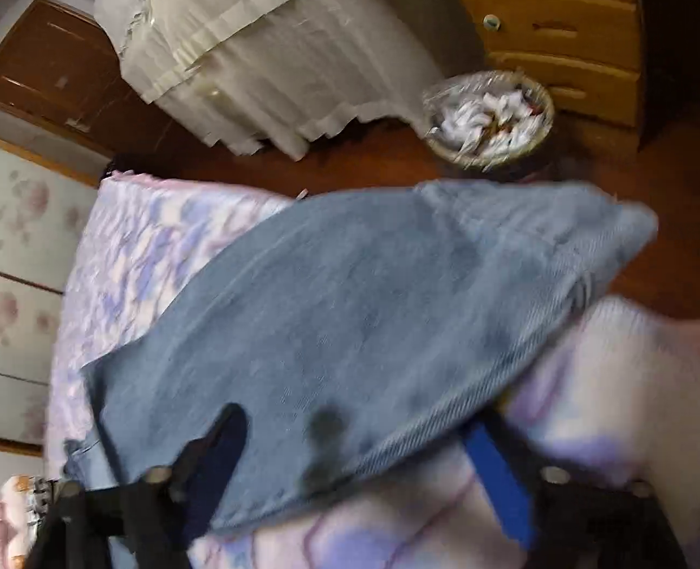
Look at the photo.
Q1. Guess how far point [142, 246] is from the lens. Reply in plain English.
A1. Roughly 0.33 m.

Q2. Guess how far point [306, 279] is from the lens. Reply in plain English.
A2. I'd say 0.15 m.

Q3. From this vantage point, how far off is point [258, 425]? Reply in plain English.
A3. The camera is 0.14 m from point [258, 425].

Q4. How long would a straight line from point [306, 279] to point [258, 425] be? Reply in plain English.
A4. Roughly 0.07 m in a straight line.

